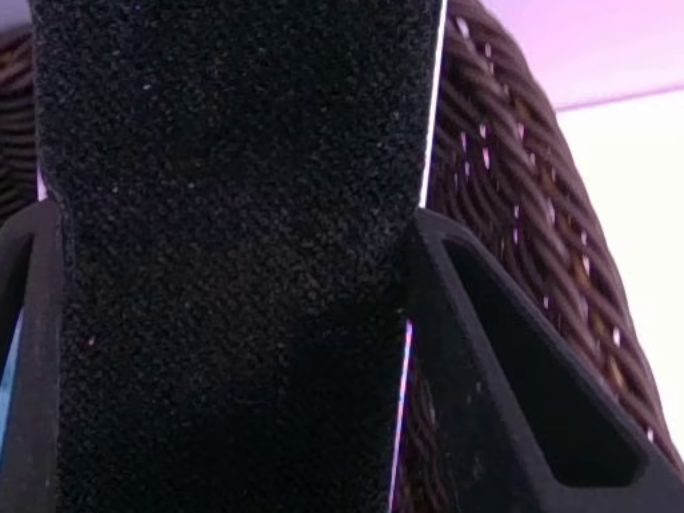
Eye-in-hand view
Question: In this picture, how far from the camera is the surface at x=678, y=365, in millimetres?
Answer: 325 mm

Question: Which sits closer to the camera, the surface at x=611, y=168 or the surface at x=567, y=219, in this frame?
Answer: the surface at x=567, y=219

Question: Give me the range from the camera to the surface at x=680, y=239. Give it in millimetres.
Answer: 343 mm

